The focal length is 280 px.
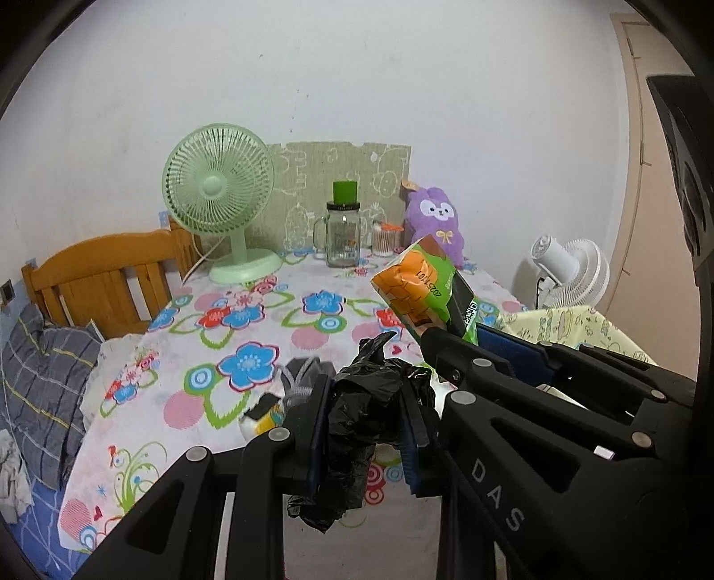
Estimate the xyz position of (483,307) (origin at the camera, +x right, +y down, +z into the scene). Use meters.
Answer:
(0.231, -0.008, 0.478)

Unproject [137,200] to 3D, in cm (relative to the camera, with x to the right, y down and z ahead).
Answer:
(-62.6, -31.6, 53.5)

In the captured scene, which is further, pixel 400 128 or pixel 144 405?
pixel 400 128

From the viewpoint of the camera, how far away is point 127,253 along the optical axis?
0.573 meters

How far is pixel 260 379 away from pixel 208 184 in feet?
1.111

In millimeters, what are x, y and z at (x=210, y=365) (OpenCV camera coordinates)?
(-199, 72, 325)

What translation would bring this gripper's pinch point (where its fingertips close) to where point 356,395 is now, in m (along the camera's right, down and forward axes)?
(-0.001, -0.003, -0.029)

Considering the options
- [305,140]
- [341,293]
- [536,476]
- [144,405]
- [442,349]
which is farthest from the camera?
[305,140]

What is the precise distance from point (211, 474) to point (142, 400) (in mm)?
310

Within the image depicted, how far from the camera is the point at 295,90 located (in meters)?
0.496

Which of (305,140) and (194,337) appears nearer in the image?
(194,337)

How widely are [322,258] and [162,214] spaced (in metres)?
0.482

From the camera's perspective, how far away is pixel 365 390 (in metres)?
0.102

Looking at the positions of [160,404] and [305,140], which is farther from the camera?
[305,140]

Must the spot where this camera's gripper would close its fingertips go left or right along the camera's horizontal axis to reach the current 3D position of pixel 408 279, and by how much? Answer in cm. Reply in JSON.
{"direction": "right", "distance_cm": 2.3}

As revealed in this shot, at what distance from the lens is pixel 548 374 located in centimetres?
9.8

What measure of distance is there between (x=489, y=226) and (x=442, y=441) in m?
0.855

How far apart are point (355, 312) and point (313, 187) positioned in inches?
15.25

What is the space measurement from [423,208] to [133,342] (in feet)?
2.517

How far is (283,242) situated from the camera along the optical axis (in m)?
0.702

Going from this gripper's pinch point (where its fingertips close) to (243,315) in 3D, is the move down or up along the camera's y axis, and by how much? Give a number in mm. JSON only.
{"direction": "up", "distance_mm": 30}

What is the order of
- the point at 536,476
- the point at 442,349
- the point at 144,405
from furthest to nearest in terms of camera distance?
1. the point at 144,405
2. the point at 442,349
3. the point at 536,476

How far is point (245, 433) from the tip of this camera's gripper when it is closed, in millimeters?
135

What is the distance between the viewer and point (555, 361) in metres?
0.102

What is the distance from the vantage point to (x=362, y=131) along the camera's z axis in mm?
583

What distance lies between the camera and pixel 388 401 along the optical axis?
9.9 cm

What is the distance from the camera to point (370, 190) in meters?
0.669
